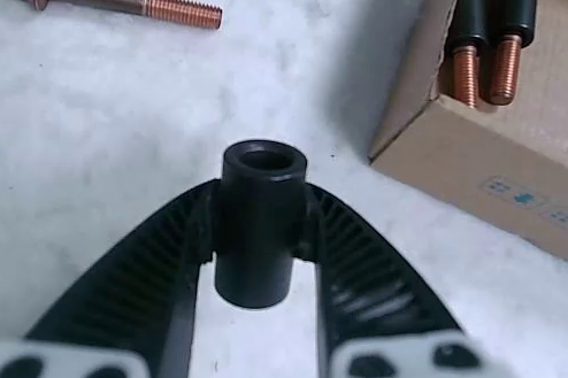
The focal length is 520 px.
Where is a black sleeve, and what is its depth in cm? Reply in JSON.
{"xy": [260, 180], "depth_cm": 11.4}
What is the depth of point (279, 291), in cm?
12.9
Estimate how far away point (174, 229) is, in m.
0.11
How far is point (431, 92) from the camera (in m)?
0.15
